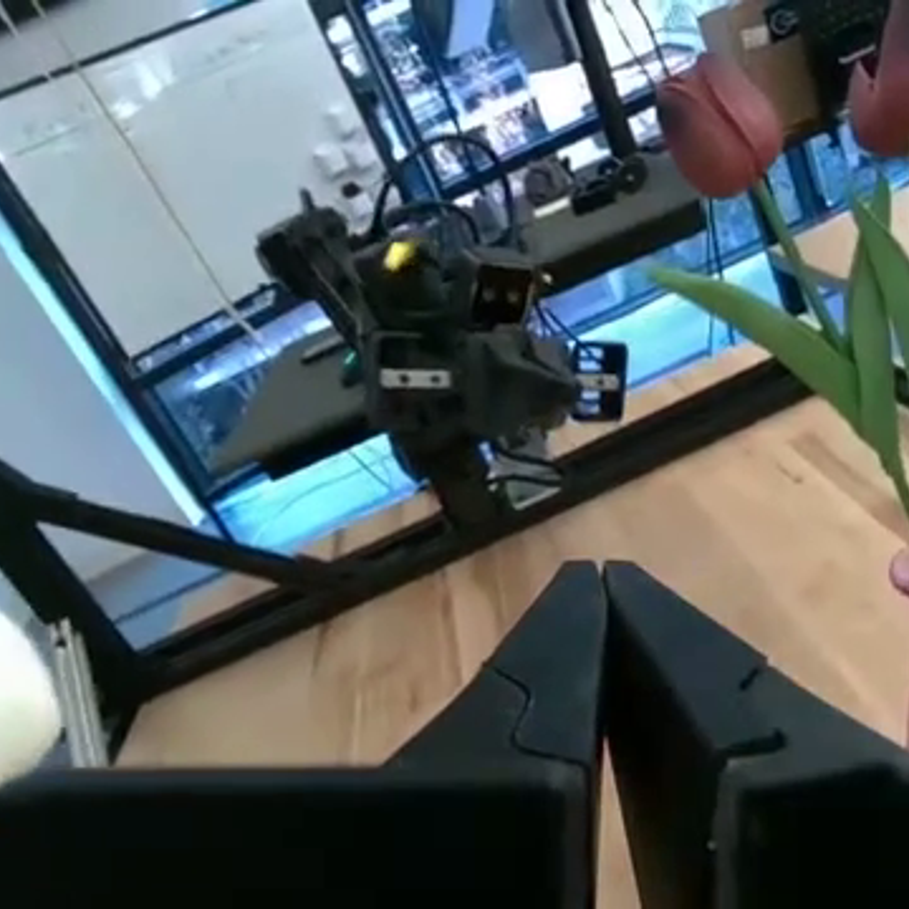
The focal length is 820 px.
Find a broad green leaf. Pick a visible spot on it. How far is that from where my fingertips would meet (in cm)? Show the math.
Where the fingertips would meet: at (608, 597), depth ≈ 10.9 cm
Broad green leaf: at (758, 319), depth ≈ 28.9 cm
Forward = object depth − fingertip depth = 28.9 − 10.9 = 18.0 cm
Right of the fingertips ≈ 7.1 cm
Down from the fingertips ≈ -6.7 cm
Straight-line distance = √(forward² + right² + down²) = √(18.0² + 7.1² + (-6.7)²) = 20.5 cm
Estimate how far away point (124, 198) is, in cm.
286.3
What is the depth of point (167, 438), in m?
3.142
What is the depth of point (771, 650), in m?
0.497
